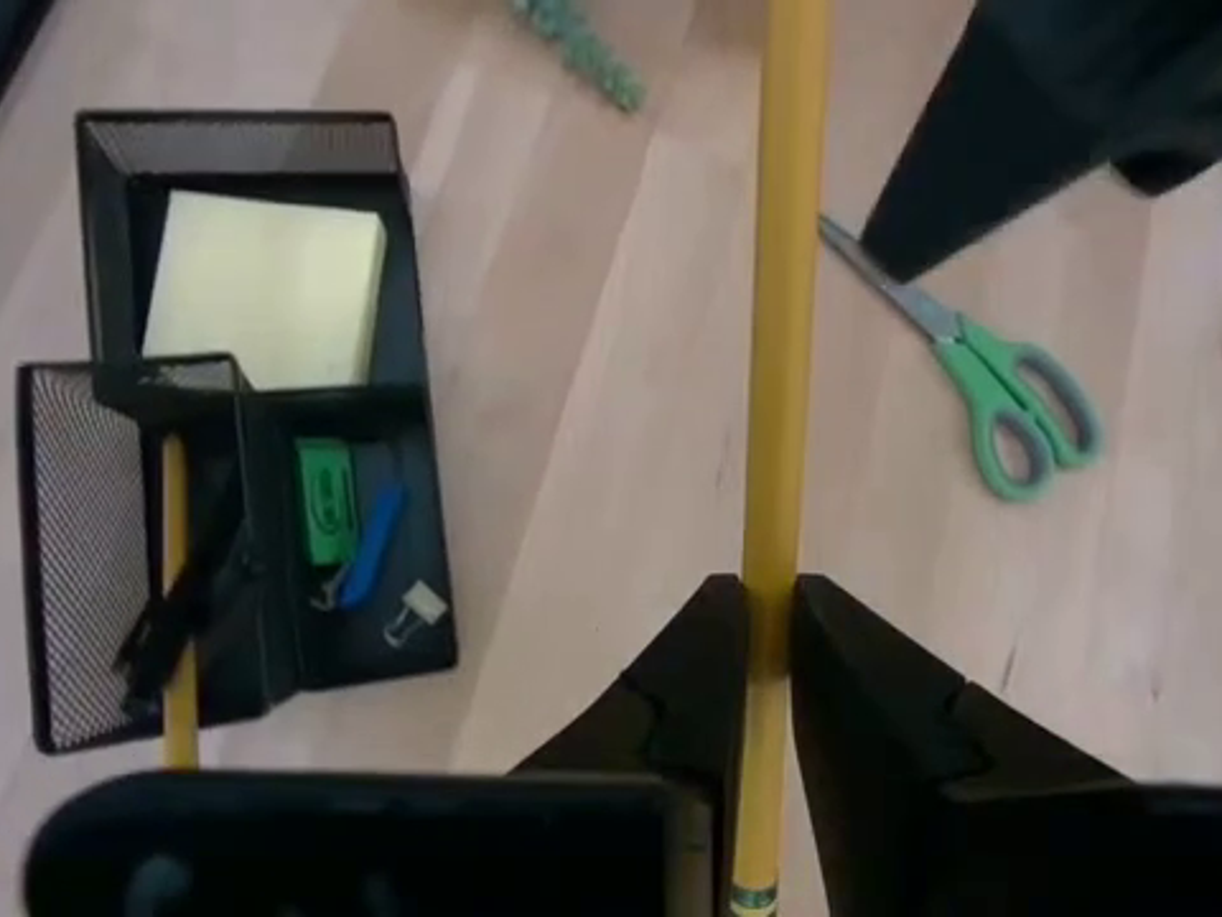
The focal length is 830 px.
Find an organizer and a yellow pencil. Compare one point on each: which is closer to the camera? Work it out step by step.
Organizer: at (301, 156), depth: about 32.3 cm
Yellow pencil: at (780, 340), depth: about 9.1 cm
Depths: 9.1 < 32.3
Closer: yellow pencil
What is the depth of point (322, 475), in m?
0.312
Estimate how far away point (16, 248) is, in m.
0.308
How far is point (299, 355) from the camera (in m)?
0.311
